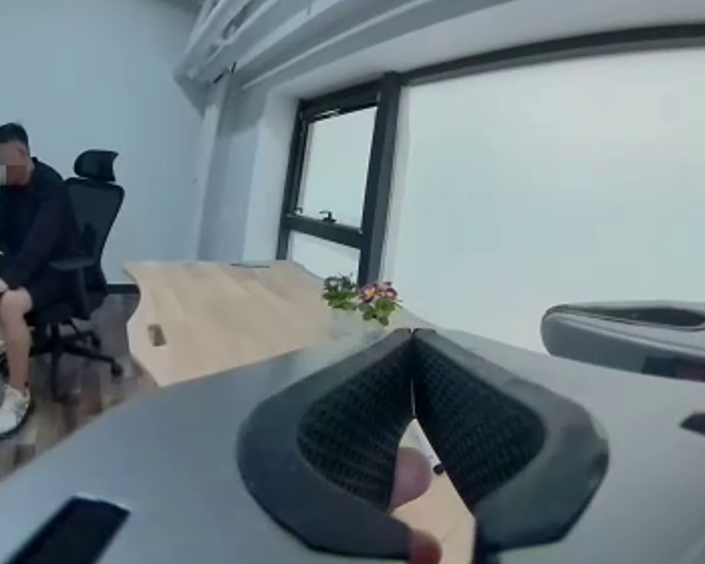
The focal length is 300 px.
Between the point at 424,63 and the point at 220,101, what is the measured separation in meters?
1.758

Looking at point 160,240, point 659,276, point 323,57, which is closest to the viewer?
point 659,276

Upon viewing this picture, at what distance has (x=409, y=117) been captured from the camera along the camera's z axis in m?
1.329

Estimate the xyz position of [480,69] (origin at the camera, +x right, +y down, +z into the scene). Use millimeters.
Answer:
(529, -874, 982)

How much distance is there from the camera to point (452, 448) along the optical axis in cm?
9.0

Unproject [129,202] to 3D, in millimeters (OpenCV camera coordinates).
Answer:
(-1878, -538, 2271)

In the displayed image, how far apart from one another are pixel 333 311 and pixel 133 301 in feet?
7.873

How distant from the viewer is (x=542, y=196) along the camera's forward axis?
0.937 m

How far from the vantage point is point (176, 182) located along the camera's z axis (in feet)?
8.041

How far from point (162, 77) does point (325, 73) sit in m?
1.738

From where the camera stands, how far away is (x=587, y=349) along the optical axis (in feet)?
0.419

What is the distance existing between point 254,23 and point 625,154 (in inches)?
71.96

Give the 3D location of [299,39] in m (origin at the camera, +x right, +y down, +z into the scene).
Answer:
(-0.371, -1.373, 1.401)

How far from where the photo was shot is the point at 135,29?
173.3cm

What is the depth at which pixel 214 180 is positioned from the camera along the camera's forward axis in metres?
2.341

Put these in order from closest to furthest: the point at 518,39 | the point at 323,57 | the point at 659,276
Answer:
the point at 659,276 < the point at 518,39 < the point at 323,57

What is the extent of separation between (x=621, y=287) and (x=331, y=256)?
144.4cm

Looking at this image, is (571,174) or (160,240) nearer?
(571,174)

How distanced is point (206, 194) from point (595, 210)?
253.3cm

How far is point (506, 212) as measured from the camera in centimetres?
105.3

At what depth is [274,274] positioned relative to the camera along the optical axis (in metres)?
1.296

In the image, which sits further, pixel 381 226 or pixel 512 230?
pixel 381 226

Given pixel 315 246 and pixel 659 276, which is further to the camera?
pixel 315 246
